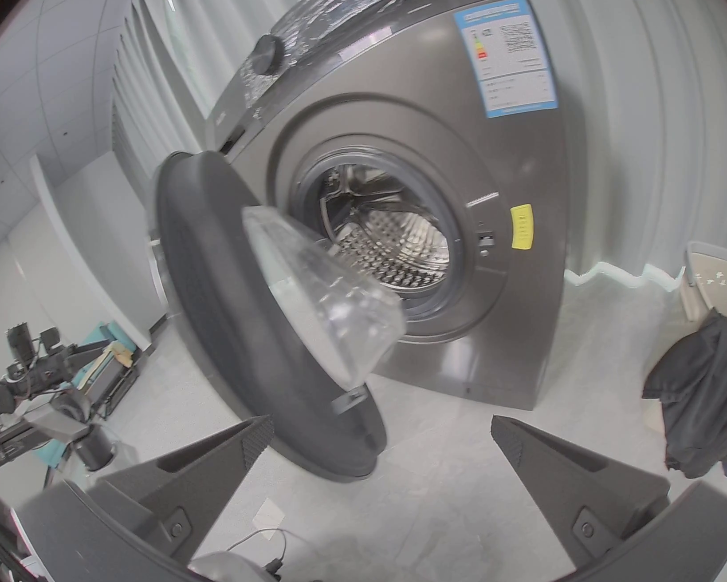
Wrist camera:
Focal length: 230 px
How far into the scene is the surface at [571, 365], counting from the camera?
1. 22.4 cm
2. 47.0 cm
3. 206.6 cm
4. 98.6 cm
2. 47.0 cm

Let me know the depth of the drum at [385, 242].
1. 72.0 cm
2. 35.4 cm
1. 72.0 cm

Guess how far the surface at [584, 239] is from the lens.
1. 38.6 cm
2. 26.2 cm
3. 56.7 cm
3. 56.7 cm

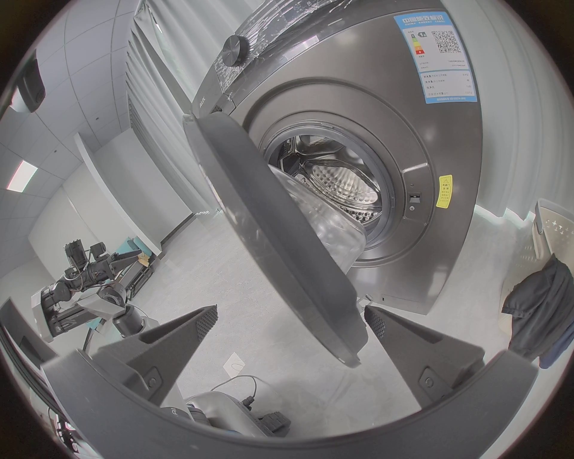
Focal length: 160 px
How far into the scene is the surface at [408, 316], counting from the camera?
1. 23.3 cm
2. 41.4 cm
2. 41.4 cm

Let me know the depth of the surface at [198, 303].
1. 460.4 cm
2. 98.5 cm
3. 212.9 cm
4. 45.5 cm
2. 98.5 cm

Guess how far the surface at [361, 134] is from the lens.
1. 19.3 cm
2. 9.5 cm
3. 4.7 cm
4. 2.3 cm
1. 19.3 cm

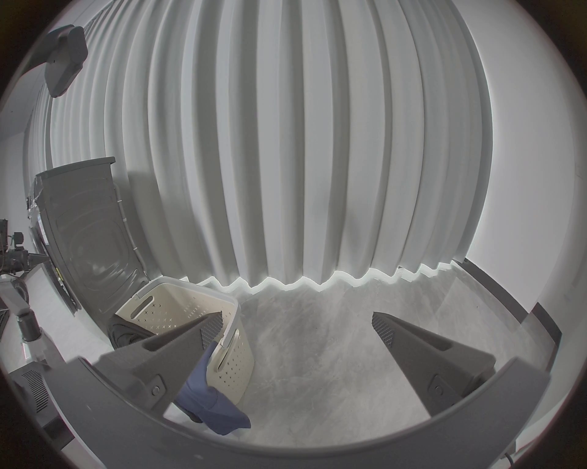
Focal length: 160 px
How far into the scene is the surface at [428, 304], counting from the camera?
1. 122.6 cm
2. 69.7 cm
2. 69.7 cm

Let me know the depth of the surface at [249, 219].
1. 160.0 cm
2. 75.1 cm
2. 75.1 cm

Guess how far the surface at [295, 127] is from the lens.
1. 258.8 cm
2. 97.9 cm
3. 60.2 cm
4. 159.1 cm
3. 60.2 cm

